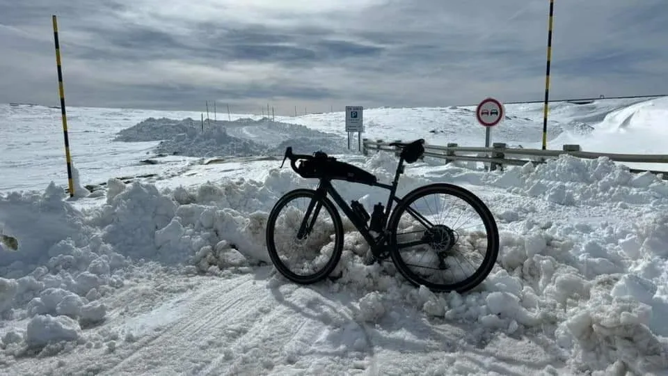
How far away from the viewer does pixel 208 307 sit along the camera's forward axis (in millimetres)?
3354

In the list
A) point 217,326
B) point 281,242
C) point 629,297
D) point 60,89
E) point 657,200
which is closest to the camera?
point 629,297

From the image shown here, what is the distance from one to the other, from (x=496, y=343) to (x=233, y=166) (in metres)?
12.2

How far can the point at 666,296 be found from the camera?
2.91 metres

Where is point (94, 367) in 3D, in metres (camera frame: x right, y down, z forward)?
(-1.54, 1.16, 2.60)

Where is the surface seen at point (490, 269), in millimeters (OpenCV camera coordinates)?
(1239, 648, 3193)

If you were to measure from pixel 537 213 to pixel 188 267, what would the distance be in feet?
14.2

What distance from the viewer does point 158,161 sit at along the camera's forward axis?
57.6 ft

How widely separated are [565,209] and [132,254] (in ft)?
17.4

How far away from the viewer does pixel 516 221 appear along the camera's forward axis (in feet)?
16.7

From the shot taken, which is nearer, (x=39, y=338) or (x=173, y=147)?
(x=39, y=338)

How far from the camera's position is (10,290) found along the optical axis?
333 cm

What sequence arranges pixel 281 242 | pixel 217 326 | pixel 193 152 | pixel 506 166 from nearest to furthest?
pixel 217 326 < pixel 281 242 < pixel 506 166 < pixel 193 152

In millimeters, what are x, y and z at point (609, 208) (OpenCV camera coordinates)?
(3594, 267, 5246)

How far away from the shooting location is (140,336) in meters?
2.94

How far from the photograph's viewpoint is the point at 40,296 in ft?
10.8

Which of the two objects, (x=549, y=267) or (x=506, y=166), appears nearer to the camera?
(x=549, y=267)

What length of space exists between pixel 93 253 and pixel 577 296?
4.26 meters

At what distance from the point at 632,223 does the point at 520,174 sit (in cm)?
285

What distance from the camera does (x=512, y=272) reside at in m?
3.51

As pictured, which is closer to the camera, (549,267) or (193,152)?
(549,267)

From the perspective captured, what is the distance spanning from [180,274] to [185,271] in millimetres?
53

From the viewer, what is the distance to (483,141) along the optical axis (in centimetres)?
3647
